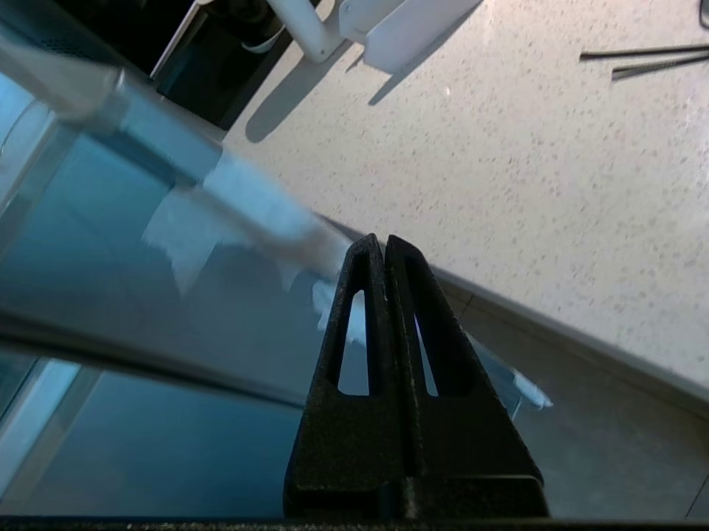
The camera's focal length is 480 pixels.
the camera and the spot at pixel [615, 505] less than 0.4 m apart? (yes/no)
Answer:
No
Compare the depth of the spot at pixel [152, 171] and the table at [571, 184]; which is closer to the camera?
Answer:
The spot at pixel [152, 171]
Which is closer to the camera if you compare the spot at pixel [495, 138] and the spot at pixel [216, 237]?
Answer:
The spot at pixel [216, 237]
